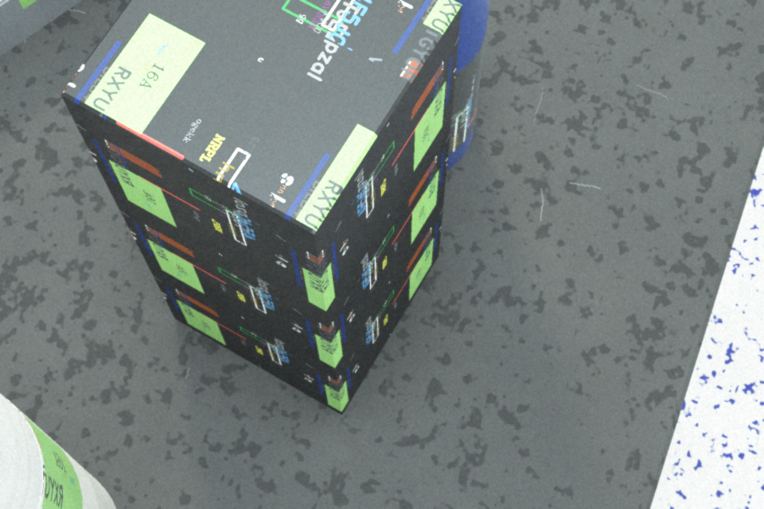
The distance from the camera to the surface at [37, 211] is 0.520 meters.
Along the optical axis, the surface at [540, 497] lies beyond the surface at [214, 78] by 0.150 meters.
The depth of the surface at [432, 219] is 0.458 meters.
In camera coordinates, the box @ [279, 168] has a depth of 0.323 meters.
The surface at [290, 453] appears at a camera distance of 0.488 meters.
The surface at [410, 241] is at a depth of 0.440 meters.
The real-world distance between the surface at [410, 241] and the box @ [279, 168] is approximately 0.122 meters.
